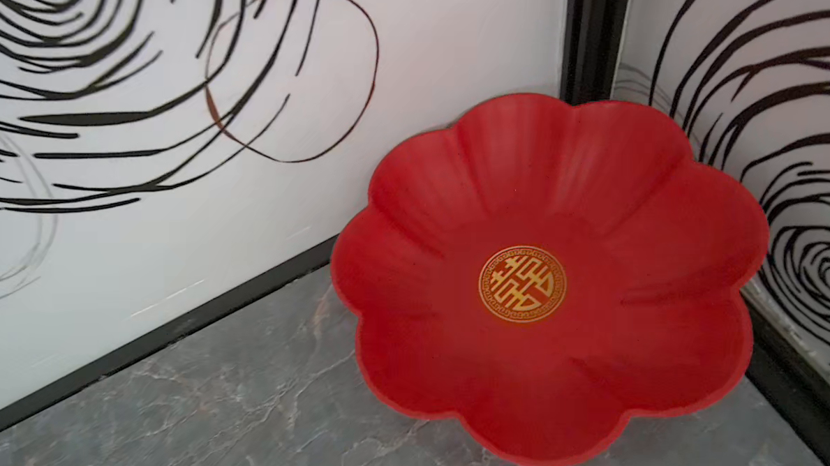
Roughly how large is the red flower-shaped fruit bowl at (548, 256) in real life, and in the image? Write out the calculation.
Real size: about 24.2 cm
Edge pixels: (358, 360), (743, 188)
Size in pixels = sqrt((743 - 358)^2 + (360 - 188)^2) = 422 px
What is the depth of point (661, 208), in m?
0.31
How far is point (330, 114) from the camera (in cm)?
34.8
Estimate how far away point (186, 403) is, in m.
0.37
